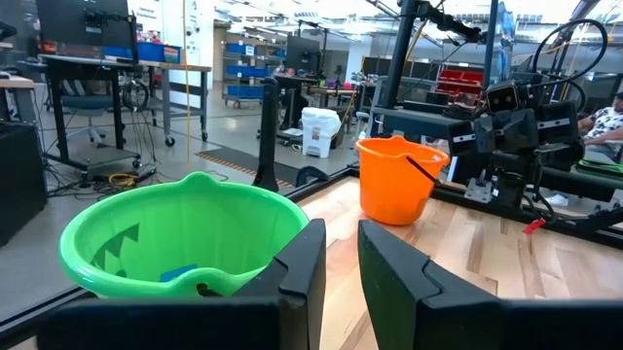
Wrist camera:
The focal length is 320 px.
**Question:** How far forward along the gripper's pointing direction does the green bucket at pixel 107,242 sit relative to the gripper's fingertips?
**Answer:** 10.7cm

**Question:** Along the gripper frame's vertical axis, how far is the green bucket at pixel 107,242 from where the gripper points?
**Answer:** down by 7.0cm

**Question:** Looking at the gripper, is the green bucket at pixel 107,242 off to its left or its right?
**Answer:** left

